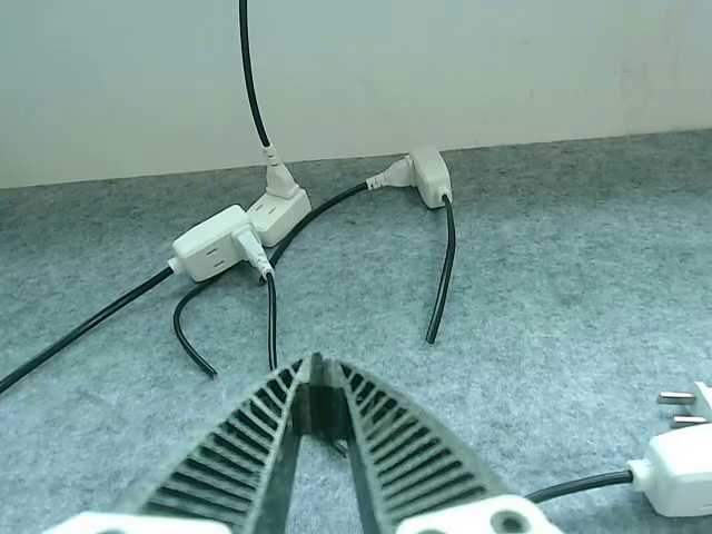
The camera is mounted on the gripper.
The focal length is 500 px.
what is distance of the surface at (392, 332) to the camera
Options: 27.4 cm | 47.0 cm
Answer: 27.4 cm
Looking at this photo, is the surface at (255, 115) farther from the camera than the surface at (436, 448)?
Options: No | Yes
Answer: Yes
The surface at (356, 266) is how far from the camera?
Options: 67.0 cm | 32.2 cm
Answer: 32.2 cm
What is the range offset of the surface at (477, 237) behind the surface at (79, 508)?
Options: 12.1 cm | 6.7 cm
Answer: 12.1 cm
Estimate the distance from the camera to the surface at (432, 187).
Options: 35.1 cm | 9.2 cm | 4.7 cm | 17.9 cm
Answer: 35.1 cm
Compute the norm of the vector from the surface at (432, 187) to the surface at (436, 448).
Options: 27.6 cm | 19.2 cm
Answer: 27.6 cm
